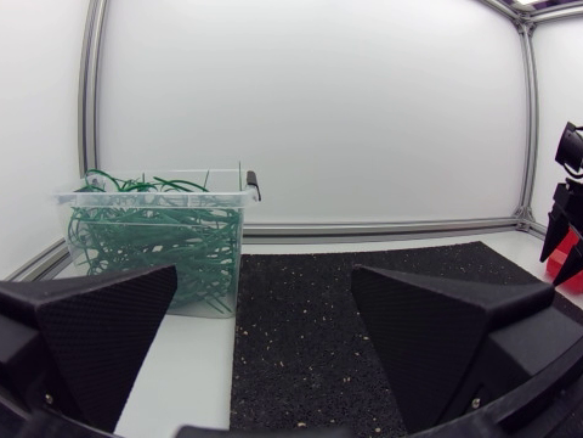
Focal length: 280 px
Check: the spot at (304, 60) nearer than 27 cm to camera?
no
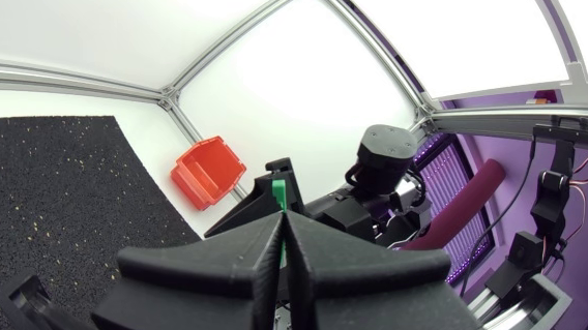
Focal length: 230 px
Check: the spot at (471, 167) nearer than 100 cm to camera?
no
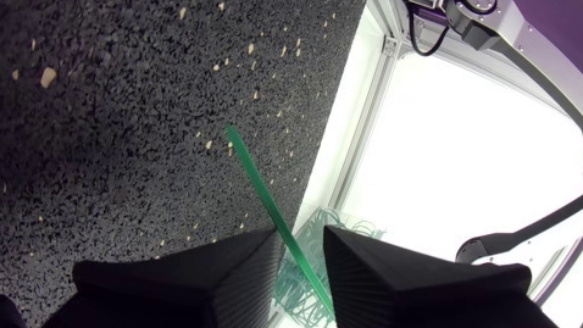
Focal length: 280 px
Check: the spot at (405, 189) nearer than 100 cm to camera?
yes
